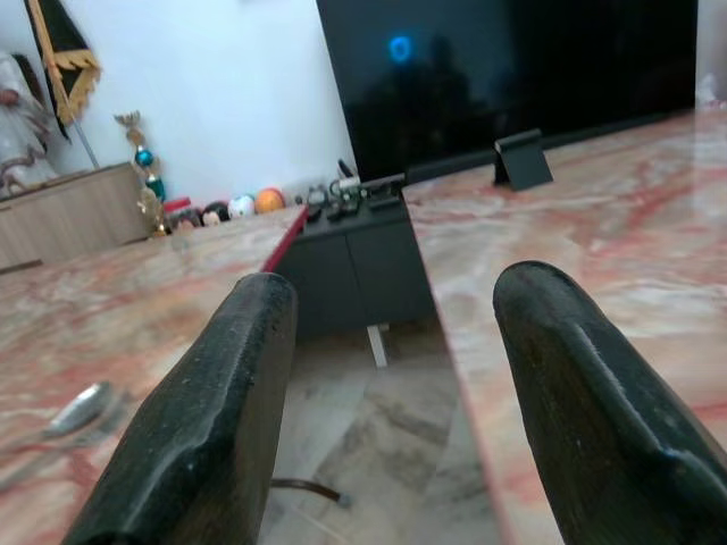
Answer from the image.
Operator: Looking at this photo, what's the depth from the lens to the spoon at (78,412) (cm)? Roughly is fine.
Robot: Roughly 40 centimeters
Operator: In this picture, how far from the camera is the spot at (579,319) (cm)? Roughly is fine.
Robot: Roughly 8 centimeters
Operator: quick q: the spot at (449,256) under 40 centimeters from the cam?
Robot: No
